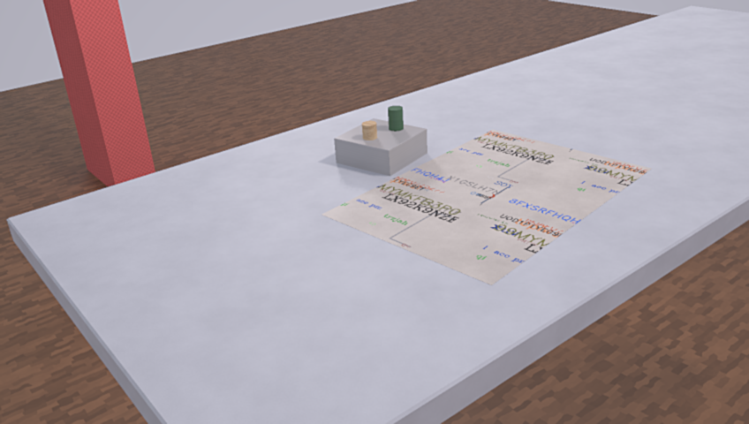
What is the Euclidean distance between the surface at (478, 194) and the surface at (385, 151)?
about 11.7cm

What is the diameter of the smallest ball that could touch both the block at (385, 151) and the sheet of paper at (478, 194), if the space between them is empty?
about 0.7cm

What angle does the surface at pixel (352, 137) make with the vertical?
about 89°

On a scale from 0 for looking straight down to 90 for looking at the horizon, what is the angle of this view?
about 63°

